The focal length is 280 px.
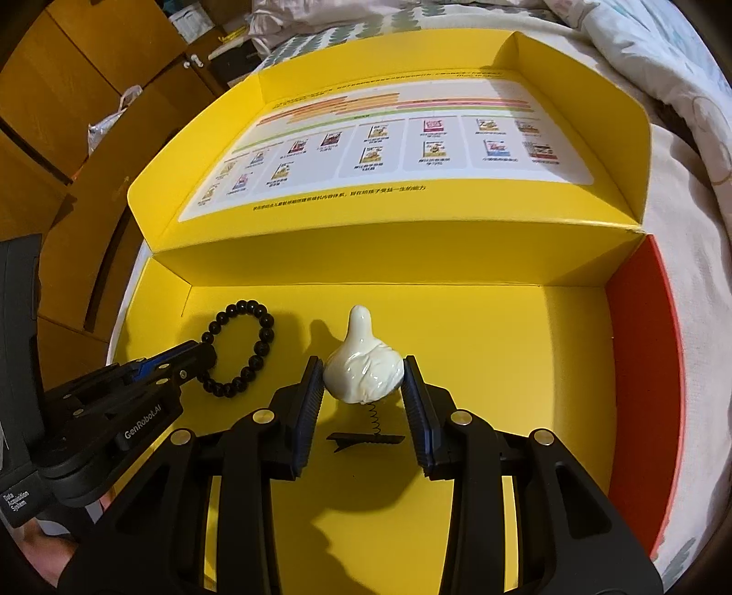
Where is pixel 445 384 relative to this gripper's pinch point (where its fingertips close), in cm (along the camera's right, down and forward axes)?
(4.0, 0.8, 0.2)

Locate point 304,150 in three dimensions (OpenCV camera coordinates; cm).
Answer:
(-4.0, -10.2, 17.9)

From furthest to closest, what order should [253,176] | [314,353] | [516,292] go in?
[253,176] → [314,353] → [516,292]

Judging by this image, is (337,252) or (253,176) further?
(253,176)

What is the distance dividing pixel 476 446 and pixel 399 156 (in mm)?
142

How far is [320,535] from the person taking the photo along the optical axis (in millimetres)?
111

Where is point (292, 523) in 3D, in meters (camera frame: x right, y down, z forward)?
(-0.039, 0.130, 0.118)

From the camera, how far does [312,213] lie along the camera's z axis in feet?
0.452

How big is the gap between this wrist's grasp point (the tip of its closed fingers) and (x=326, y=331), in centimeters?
4.4

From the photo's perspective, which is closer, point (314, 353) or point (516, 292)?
point (516, 292)

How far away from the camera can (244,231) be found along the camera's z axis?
0.490 ft

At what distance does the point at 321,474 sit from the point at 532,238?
15.6 cm

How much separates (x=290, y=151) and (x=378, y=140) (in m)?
0.069

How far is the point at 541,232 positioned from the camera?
10.4 centimetres

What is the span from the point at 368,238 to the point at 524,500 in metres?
0.123

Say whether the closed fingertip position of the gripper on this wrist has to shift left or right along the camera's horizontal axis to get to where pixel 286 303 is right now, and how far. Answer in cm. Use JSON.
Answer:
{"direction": "left", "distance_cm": 5.1}

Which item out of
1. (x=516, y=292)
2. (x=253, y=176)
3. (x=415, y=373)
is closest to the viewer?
(x=415, y=373)

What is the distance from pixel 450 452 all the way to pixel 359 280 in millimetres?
116

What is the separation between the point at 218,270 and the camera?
189 millimetres

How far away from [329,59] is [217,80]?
130.9 centimetres

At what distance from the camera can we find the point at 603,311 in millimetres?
117

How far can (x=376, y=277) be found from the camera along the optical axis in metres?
0.161

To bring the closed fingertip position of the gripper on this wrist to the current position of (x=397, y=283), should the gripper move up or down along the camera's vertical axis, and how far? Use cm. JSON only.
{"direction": "up", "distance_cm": 4.2}

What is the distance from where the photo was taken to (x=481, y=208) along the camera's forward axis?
0.361 ft

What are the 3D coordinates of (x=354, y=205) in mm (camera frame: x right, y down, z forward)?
(-4, -43, 132)

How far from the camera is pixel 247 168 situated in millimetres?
195

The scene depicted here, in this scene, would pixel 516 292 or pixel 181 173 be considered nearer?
pixel 516 292
